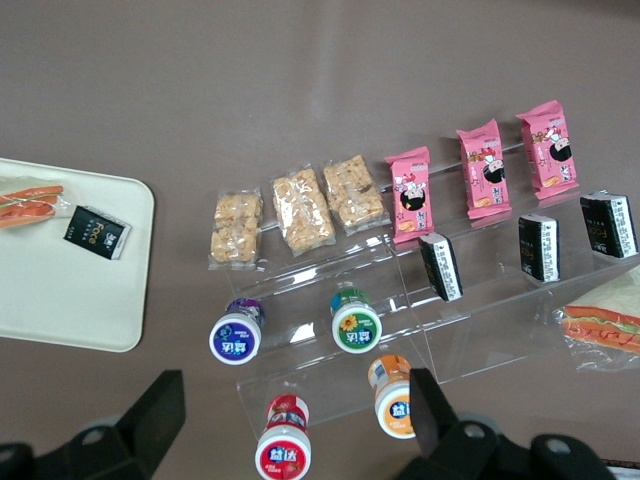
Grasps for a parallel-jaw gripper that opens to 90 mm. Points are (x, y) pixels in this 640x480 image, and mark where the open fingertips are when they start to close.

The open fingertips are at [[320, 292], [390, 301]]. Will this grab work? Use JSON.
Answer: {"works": false, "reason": "slips"}

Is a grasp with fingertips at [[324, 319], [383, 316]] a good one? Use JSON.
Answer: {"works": true}

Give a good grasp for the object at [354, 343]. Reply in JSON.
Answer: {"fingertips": [[323, 330], [384, 311]]}

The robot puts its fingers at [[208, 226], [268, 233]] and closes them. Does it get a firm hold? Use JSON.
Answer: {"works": true}

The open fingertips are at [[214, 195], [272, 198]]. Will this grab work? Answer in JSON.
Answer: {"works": false, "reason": "off_balance"}

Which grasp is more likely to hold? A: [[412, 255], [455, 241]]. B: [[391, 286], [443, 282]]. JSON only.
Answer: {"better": "A", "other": "finger_hits_object"}

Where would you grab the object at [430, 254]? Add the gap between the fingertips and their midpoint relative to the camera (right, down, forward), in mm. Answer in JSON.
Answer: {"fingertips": [[418, 270], [457, 259]], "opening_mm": 50, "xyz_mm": [141, 30, 478]}

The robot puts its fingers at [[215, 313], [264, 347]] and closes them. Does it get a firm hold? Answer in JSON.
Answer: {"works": true}

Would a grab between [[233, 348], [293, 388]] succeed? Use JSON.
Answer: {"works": false, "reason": "finger_hits_object"}

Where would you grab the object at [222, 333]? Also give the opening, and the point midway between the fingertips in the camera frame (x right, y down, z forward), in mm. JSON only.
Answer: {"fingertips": [[210, 317], [269, 345]], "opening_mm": 77, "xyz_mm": [-99, 107, 451]}

